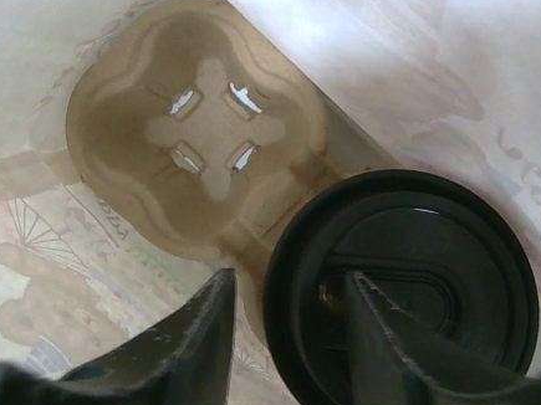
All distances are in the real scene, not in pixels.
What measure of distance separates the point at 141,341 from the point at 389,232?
0.281 feet

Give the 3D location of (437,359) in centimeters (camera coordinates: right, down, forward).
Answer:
(2.4, 2.3, 6.9)

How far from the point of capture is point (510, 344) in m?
0.142

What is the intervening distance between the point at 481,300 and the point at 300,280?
0.055 metres

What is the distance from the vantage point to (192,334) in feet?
0.280

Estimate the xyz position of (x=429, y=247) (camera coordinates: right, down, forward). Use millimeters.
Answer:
(48, 14, 143)

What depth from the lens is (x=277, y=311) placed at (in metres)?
0.145

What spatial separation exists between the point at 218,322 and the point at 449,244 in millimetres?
82

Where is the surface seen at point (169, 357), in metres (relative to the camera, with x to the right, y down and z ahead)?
(-0.015, 0.023, 0.073)

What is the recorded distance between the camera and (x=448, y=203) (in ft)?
0.466

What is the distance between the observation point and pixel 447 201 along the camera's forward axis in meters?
0.142

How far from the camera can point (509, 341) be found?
14.2 centimetres

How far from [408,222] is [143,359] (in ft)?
0.312

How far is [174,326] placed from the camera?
91mm

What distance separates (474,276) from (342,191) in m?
0.047

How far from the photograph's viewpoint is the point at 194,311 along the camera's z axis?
0.098 m

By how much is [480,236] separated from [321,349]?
5.8cm

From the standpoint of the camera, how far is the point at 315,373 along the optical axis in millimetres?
140
